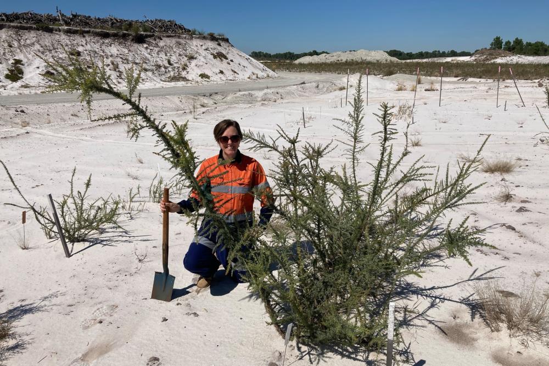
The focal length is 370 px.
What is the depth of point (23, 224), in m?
3.12
